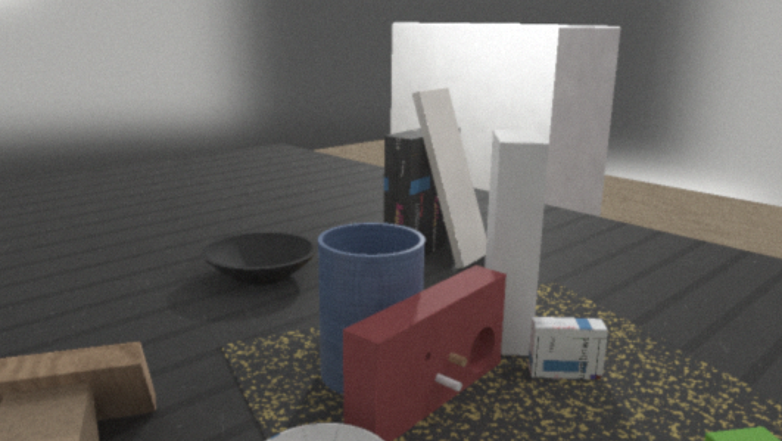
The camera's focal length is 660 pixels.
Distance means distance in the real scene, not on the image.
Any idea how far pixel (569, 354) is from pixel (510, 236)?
About 9.9 cm.

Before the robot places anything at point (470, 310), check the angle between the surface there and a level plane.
About 90 degrees.

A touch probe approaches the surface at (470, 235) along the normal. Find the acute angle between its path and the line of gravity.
About 71 degrees.

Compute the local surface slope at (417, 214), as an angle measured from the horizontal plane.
About 90 degrees.

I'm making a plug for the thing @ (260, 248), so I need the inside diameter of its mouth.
About 10.9 cm.

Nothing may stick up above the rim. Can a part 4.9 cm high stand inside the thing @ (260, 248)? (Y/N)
N.

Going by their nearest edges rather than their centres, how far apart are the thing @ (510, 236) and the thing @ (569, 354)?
About 1.5 cm.

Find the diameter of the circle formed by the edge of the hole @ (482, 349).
About 3.5 cm.

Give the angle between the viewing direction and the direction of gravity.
About 73 degrees.

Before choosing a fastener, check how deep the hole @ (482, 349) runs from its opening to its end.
About 1.2 cm.

